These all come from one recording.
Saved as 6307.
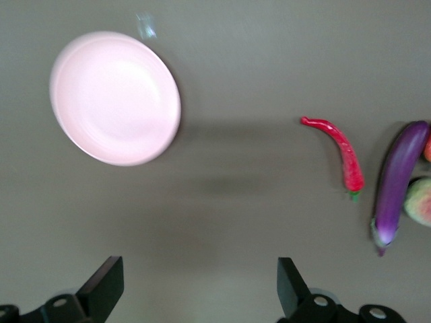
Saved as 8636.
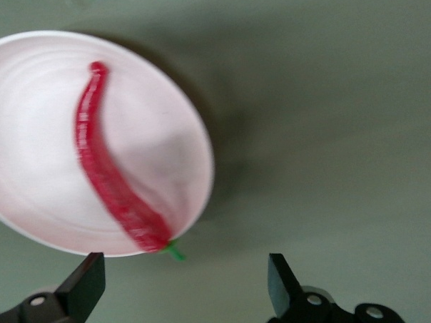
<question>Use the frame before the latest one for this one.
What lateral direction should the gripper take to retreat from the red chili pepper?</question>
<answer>Left.</answer>
